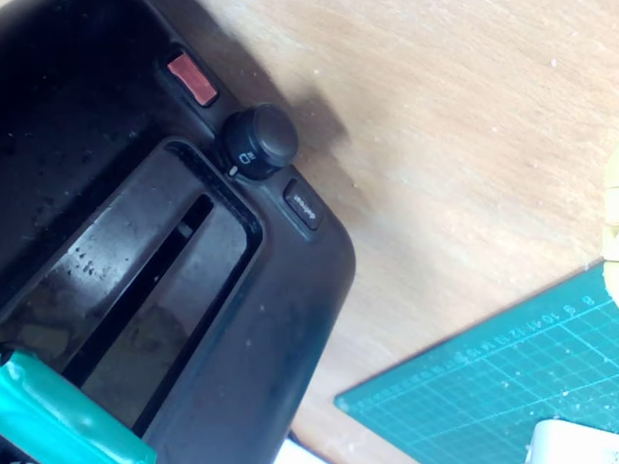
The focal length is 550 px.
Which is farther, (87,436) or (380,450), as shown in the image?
(380,450)

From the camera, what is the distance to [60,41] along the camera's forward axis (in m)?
0.239

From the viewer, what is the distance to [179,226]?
0.252m

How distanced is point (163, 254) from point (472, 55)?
0.176m

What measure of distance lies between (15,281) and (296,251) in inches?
5.79

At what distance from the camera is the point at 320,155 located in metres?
0.353

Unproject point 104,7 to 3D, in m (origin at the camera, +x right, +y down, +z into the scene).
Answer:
(-0.097, -0.106, 0.260)

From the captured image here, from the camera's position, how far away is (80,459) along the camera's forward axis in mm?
174

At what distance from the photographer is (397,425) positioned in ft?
1.780

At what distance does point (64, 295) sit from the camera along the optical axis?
20.3 centimetres

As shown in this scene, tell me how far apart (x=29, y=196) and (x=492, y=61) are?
215 millimetres

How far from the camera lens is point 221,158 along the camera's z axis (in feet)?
0.919

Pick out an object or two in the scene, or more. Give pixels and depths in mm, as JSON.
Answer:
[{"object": "small red button", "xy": [192, 79], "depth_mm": 278}, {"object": "round black knob", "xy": [261, 140], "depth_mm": 275}]

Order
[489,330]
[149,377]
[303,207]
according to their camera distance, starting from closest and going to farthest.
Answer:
[149,377] < [303,207] < [489,330]

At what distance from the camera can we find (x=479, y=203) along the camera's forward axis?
330 millimetres

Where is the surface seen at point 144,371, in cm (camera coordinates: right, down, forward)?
(-6.5, 5.5, 21.5)

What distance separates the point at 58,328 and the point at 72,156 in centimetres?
7.1

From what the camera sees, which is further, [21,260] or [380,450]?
[380,450]
